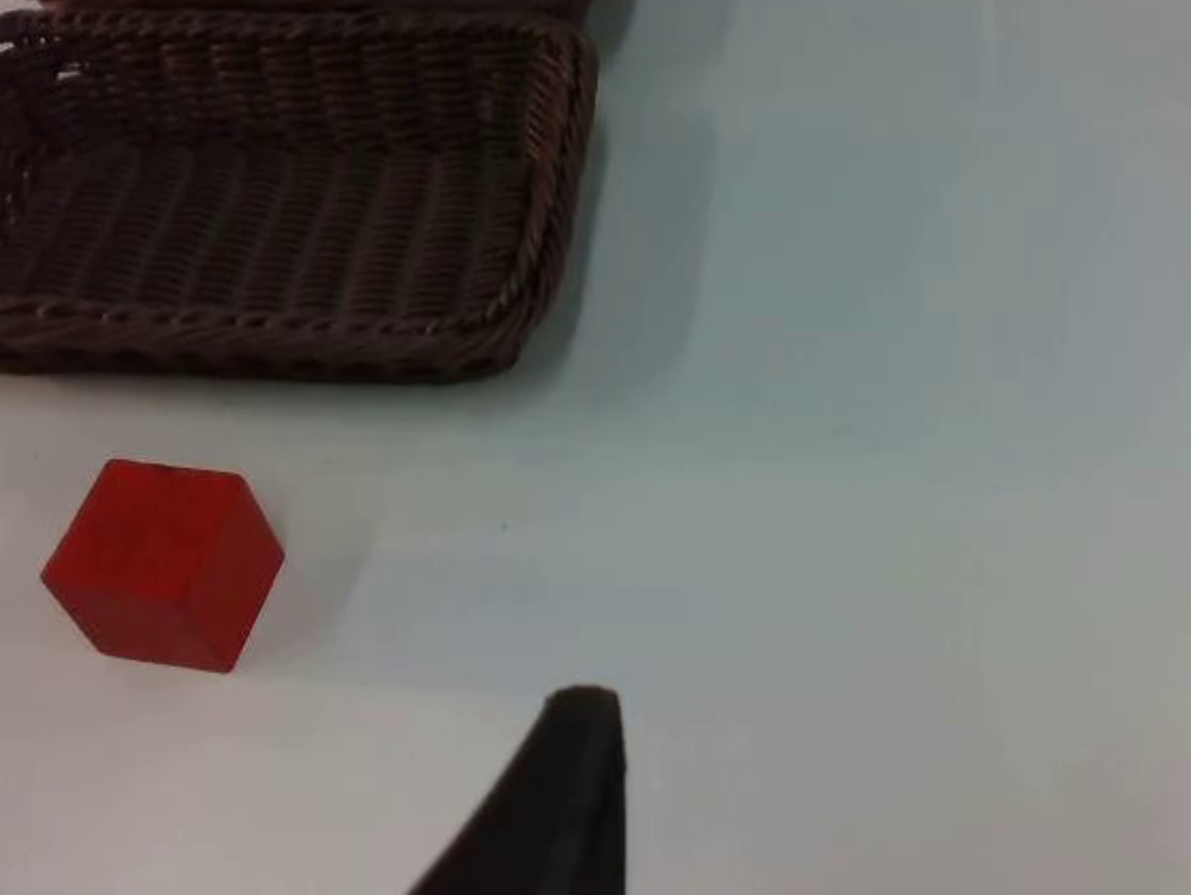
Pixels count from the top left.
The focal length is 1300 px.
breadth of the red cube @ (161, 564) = 65 millimeters
